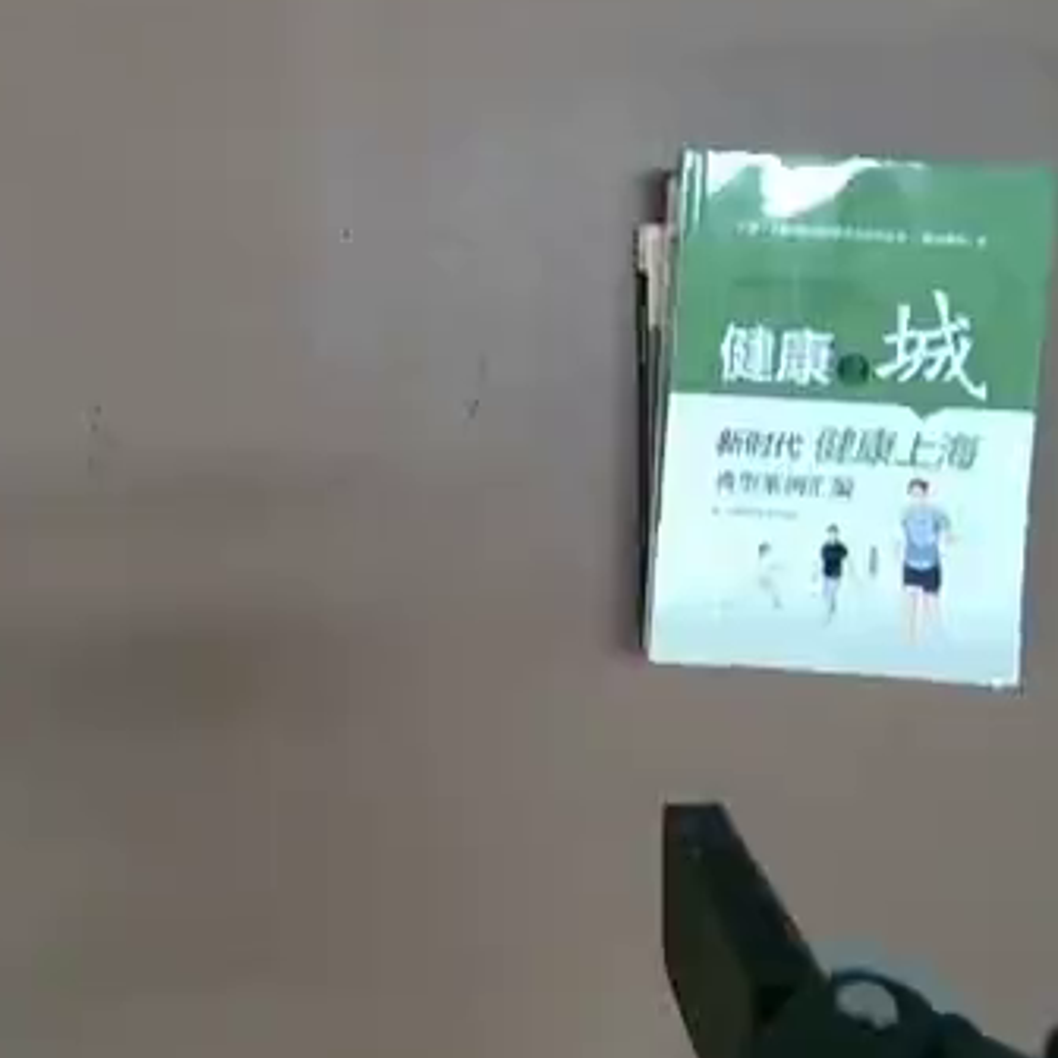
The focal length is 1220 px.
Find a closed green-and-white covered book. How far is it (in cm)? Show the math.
Pixel: (842, 414)
Endpoints: (815, 672), (854, 154)
Span in the image = sqrt((854 - 815)^2 + (672 - 154)^2) = 519 px
Actual span: about 24.2 cm
Distance = focal length * actual span / span in the image = 1220 * 24.2 / 519 = 56.9 cm
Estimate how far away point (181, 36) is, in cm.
60.2
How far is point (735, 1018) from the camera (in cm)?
10.9
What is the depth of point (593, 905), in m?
0.62
